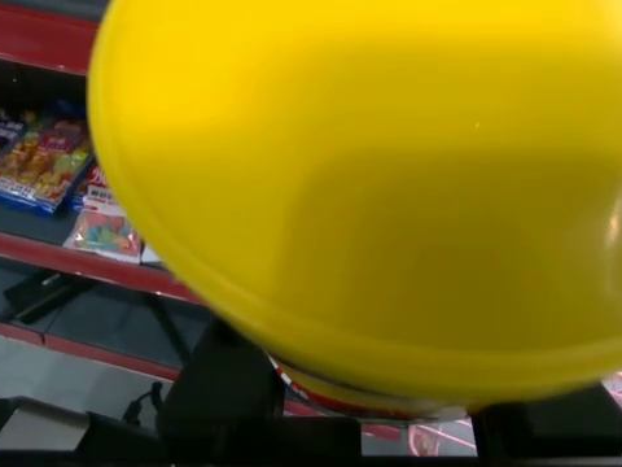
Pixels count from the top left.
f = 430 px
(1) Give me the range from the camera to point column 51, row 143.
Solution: 0.778 metres.
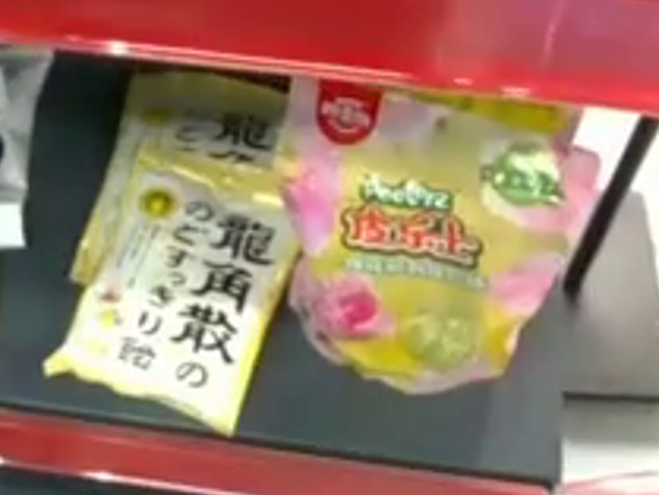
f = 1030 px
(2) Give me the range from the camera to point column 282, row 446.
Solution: 0.664 metres.
